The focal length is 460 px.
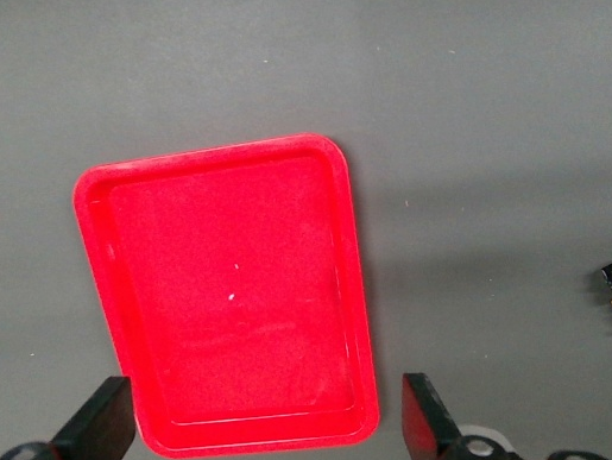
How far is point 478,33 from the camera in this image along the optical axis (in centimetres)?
40.8

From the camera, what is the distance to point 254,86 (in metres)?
0.429

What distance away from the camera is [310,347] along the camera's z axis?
49.6 centimetres

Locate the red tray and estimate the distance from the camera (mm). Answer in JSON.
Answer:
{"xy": [229, 298], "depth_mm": 486}

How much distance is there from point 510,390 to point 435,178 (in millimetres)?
249

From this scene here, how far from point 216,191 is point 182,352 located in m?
0.187

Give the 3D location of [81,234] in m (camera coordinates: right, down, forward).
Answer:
(-0.221, 0.005, 0.448)

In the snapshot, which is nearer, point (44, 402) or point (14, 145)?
point (14, 145)

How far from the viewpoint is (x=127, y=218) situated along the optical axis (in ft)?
1.534

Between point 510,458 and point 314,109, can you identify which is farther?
point 314,109

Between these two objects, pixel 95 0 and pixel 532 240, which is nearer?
pixel 95 0

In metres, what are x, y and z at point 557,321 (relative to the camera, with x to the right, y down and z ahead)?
(0.259, 0.094, 0.475)

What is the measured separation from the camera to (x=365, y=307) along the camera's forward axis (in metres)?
0.461

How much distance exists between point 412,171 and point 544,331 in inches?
8.64

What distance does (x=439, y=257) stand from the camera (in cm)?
46.4

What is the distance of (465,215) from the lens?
45.1cm

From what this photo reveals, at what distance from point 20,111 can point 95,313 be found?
0.726 feet

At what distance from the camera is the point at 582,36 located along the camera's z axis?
1.325 ft
